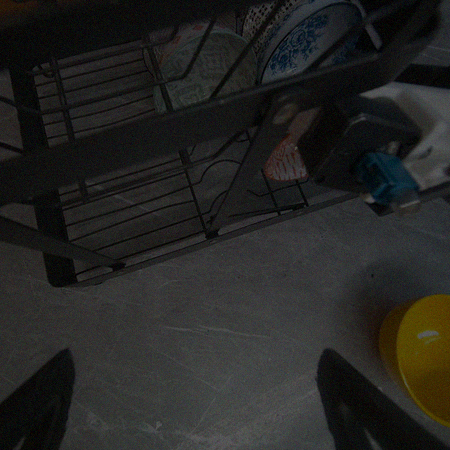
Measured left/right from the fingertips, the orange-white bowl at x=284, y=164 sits 3 in to the right.
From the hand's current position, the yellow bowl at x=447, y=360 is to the right.
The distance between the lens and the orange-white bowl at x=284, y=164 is 10 in.
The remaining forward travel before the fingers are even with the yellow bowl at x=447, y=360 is 5 in.
